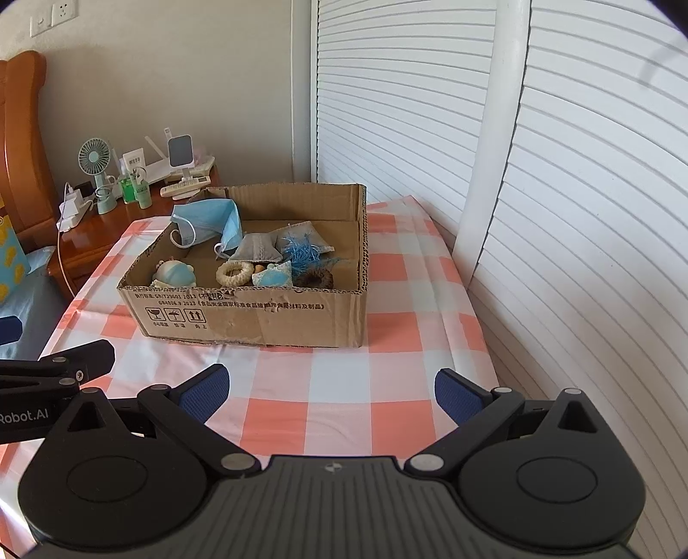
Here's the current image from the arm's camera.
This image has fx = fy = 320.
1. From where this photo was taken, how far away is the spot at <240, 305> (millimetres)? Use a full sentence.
In camera coordinates, the spot at <240, 305> has a depth of 286 millimetres.
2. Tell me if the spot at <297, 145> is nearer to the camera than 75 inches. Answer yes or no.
Yes.
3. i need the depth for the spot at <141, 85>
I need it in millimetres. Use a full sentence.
In this image, the depth of the spot at <141, 85> is roughly 691 millimetres.
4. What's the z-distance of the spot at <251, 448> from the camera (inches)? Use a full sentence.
In this image, the depth of the spot at <251, 448> is roughly 9.8 inches.
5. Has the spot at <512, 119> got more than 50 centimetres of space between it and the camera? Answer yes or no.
No.
